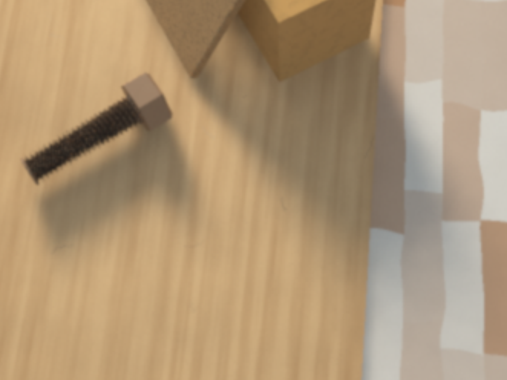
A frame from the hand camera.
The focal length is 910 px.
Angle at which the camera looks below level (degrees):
69 degrees
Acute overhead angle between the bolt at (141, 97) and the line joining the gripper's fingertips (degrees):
32 degrees
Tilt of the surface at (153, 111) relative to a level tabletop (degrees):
60 degrees
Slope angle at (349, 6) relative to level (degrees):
90 degrees
